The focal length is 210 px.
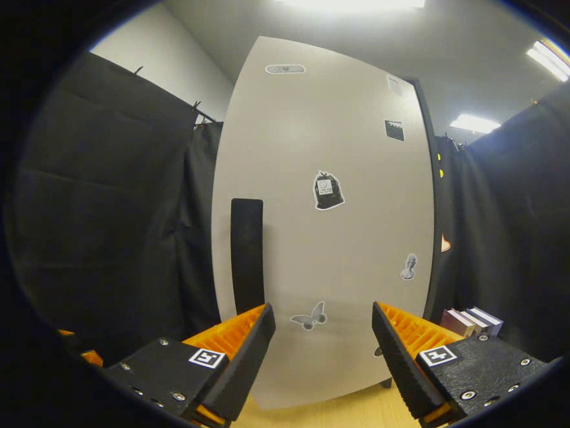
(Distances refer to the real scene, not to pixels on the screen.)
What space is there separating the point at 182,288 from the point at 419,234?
940 millimetres

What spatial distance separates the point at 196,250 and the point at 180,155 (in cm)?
58.4

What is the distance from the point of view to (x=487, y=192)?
2.245 feet

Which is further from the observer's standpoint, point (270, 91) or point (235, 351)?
point (270, 91)

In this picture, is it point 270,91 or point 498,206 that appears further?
point 498,206

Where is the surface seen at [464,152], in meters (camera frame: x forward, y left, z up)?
(0.893, -1.130, 0.463)

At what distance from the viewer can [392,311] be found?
112 mm

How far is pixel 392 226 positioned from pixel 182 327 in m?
1.017

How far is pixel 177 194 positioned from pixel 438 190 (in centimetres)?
105.2

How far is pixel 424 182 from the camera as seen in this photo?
11.10 inches

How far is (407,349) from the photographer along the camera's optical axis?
0.068 metres

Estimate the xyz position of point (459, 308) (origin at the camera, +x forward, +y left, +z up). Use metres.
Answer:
(0.668, -0.868, -0.575)

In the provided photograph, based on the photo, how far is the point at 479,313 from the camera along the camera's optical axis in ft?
1.003

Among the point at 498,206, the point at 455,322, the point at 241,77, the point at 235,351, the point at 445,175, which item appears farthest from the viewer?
the point at 445,175

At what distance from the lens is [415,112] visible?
0.286 meters

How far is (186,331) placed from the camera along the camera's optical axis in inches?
29.60

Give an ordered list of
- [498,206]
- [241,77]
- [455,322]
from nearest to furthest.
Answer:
[241,77], [455,322], [498,206]

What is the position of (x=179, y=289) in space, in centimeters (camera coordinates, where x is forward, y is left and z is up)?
(80.7, 50.4, -38.6)

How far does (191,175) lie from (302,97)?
91.6 centimetres

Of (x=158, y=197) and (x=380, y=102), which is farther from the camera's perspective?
(x=158, y=197)

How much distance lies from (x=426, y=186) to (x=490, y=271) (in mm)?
848

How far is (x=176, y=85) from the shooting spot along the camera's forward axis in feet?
4.723

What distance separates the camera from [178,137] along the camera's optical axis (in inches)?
40.39
